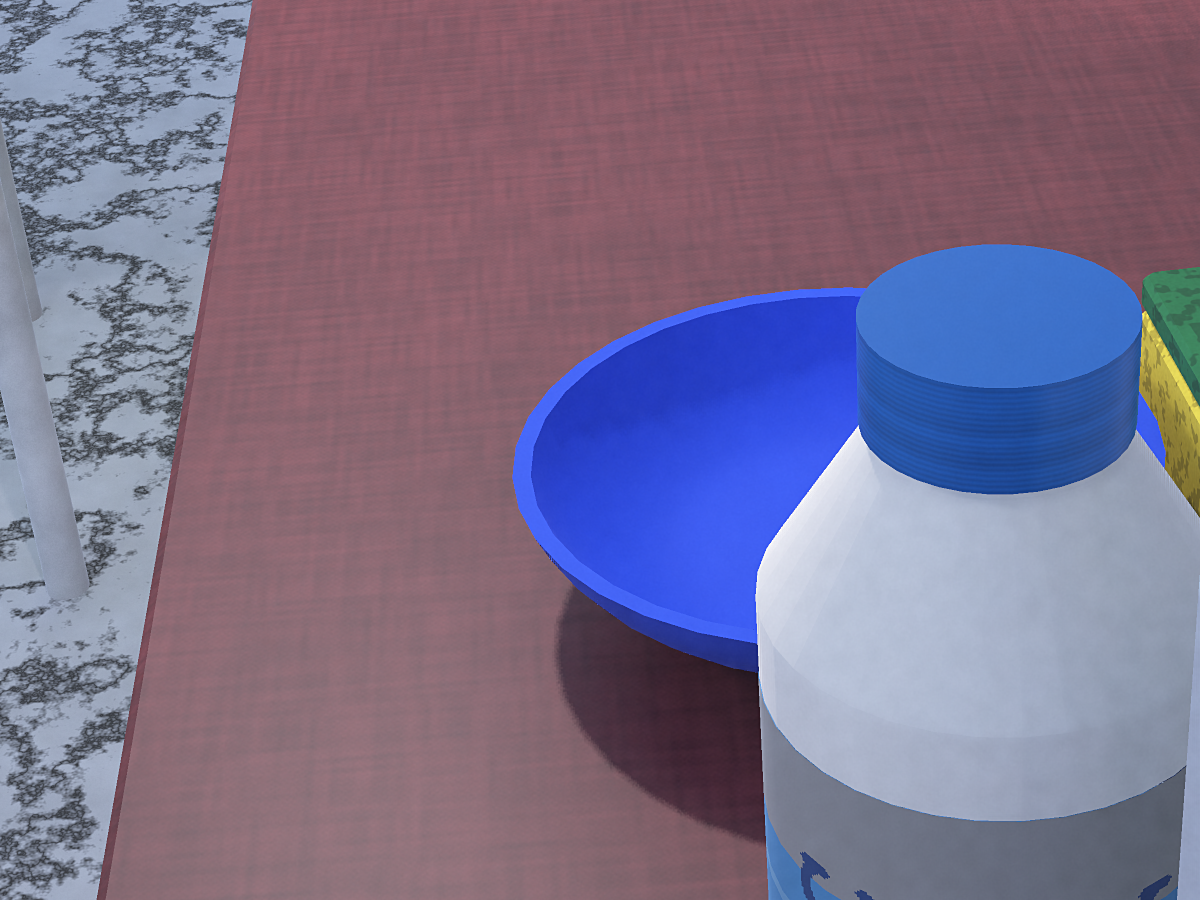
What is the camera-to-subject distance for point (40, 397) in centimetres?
161.6

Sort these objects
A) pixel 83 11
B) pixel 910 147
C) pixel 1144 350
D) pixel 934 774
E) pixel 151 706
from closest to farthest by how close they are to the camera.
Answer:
pixel 934 774
pixel 151 706
pixel 1144 350
pixel 910 147
pixel 83 11

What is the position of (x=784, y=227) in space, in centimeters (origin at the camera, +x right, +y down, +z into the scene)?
(3.8, -4.6, 53.6)

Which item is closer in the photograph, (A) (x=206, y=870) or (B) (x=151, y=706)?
(A) (x=206, y=870)

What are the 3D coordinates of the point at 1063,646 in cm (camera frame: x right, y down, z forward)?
(4.8, 2.1, 27.1)

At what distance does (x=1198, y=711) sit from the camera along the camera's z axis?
10.02 inches

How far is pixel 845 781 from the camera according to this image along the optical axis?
0.931 ft

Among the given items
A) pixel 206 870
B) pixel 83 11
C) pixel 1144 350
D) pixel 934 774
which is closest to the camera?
pixel 934 774

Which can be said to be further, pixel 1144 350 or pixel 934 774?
pixel 1144 350

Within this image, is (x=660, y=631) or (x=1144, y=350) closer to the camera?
(x=660, y=631)

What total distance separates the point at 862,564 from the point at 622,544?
15.7 cm

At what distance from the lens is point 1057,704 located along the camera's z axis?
0.271 meters

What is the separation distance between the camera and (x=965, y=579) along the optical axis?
0.271m

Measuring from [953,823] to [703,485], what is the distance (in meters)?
0.176

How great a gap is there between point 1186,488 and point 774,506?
2.72 inches

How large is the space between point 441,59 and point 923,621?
1.212ft

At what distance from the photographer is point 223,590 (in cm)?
44.2

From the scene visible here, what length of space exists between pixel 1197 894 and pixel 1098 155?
310 millimetres

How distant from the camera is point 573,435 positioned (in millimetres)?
441

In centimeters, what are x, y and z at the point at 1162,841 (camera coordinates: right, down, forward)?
(6.2, 4.3, 28.6)

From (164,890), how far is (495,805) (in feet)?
0.166

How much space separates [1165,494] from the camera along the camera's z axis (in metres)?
0.281

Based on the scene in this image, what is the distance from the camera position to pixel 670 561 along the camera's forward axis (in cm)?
43.3
